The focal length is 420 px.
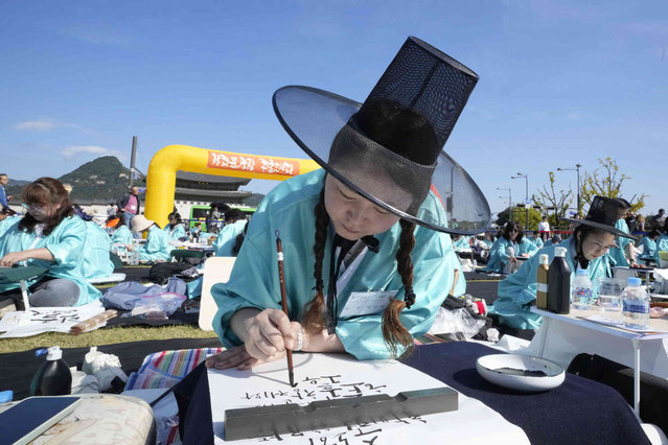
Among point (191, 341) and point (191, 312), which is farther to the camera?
point (191, 312)

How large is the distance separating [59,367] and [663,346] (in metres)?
2.77

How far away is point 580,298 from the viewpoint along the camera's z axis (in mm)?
2299

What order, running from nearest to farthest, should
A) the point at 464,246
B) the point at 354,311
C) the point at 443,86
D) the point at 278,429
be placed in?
the point at 278,429 → the point at 443,86 → the point at 354,311 → the point at 464,246

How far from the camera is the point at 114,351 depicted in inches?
130

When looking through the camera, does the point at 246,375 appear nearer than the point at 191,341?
Yes

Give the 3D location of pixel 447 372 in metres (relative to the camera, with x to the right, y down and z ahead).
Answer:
(0.32, 0.42, 1.18)

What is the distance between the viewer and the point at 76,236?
4.15m

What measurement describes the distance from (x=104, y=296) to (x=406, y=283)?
14.8ft

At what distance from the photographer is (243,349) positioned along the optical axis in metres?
1.14

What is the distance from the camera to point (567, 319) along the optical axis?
1.94 m

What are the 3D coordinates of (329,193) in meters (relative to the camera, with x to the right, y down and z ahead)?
(-0.01, -0.08, 1.12)

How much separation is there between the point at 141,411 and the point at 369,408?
0.60 metres

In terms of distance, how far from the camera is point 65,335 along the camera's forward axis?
12.1 ft

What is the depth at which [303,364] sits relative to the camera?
1162mm

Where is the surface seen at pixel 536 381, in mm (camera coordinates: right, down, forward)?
(497, 391, 1036)

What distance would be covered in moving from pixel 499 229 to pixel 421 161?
461 inches

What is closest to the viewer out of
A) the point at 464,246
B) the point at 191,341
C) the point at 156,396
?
the point at 156,396

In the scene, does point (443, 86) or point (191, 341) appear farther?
point (191, 341)

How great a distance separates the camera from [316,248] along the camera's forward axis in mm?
1247

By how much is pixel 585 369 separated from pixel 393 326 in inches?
45.3

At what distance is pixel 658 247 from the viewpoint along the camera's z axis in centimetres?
827

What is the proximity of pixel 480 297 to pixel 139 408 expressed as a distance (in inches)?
251
